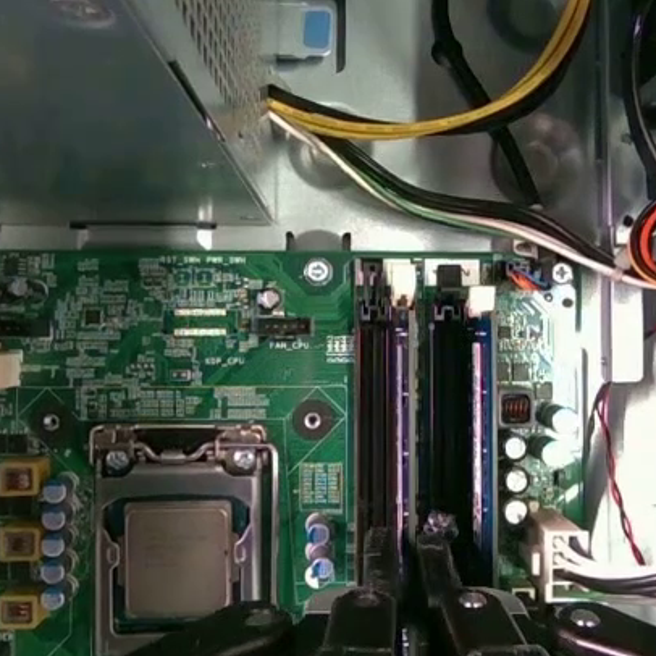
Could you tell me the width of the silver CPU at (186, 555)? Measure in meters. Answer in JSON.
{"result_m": 0.031}

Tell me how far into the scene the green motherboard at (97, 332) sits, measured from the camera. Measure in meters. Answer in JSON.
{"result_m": 0.186}

